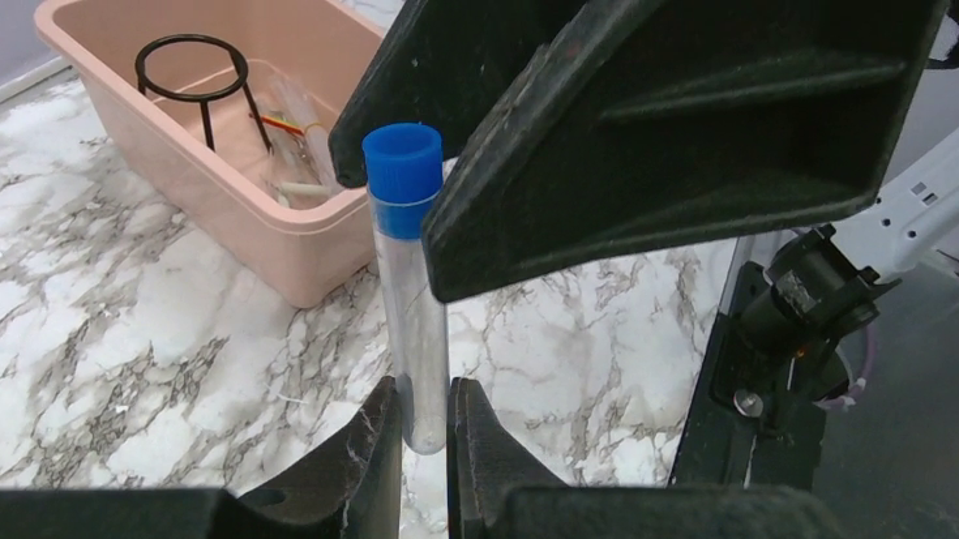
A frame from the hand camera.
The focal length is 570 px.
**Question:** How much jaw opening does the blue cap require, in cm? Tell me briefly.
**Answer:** The blue cap: about 1.2 cm.

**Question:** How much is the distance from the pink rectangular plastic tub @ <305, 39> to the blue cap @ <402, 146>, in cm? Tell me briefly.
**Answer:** approx 52.5 cm

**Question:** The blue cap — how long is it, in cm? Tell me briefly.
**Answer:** Estimated 1.9 cm.

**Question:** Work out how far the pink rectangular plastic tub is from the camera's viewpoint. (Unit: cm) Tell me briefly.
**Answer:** It's about 53.7 cm away.

